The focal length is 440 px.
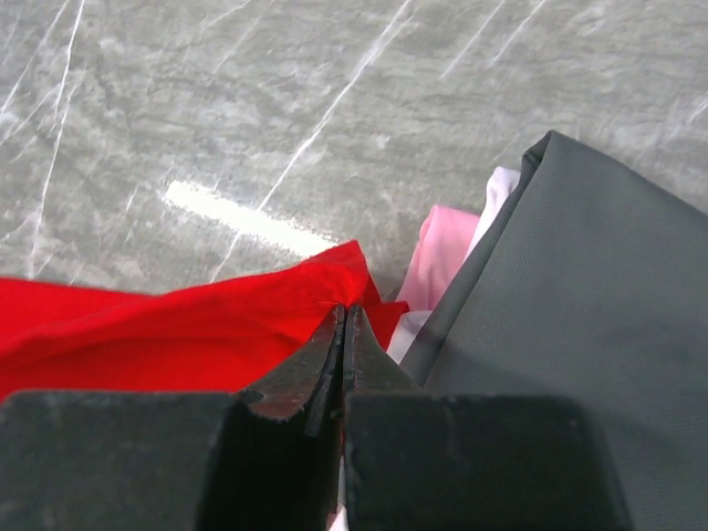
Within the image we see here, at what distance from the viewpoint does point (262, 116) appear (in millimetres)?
256

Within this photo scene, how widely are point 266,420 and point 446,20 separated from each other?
0.255m

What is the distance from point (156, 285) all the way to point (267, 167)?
0.319 feet

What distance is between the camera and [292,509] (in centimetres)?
6.0

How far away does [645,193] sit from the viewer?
0.180 m

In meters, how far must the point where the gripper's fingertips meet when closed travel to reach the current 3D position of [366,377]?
0.064

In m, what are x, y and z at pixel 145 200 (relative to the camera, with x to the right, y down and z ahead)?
(-0.133, -0.038, 0.266)

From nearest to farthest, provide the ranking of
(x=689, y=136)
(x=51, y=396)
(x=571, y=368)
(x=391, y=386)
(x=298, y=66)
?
(x=51, y=396)
(x=391, y=386)
(x=571, y=368)
(x=689, y=136)
(x=298, y=66)

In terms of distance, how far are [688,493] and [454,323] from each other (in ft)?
0.340

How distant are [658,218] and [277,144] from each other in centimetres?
19.4

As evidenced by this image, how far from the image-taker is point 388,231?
0.776 feet

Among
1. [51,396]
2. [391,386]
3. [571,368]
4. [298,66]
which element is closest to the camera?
[51,396]

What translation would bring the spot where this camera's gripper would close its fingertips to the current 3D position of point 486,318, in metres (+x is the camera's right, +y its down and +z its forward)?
(0.054, 0.003, 0.021)

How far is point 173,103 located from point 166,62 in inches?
1.10

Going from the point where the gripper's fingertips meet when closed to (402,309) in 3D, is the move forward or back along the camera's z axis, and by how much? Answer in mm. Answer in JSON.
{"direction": "forward", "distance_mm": 59}

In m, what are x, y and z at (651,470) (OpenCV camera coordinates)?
(0.108, 0.078, 0.161)

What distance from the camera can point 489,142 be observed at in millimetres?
231

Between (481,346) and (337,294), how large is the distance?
0.060m

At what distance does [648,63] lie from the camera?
0.219 m

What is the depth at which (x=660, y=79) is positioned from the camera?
218 millimetres

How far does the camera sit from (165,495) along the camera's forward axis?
0.097ft

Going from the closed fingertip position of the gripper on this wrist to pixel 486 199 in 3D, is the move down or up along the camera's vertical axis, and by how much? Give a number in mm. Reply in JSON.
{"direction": "up", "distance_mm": 52}

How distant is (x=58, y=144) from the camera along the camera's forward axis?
0.922 feet

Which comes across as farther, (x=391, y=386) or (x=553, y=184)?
(x=553, y=184)

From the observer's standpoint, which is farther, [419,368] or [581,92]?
[581,92]

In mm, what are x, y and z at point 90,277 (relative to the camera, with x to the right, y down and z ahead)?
(-169, 9, 268)
